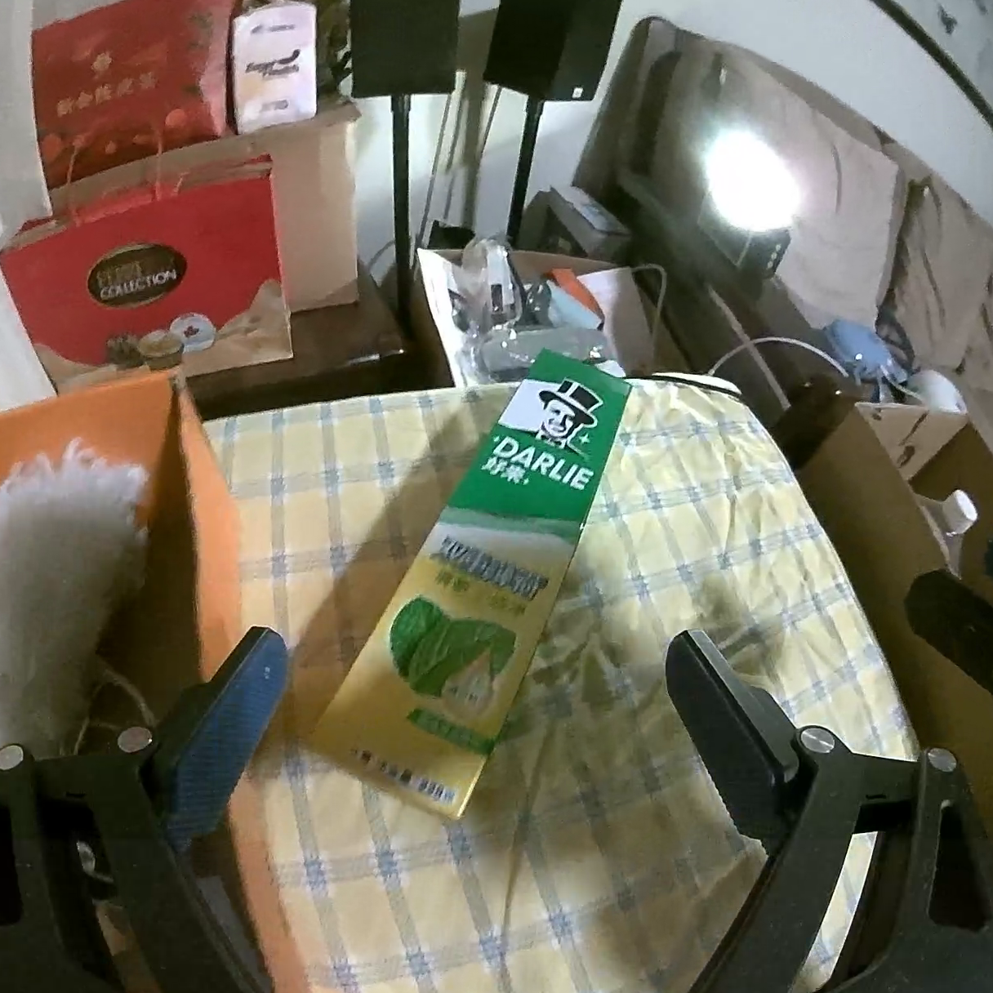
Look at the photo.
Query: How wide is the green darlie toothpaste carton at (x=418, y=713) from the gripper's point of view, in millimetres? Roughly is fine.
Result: 55 millimeters.
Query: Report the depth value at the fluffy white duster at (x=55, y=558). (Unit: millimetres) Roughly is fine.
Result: 146 millimeters.
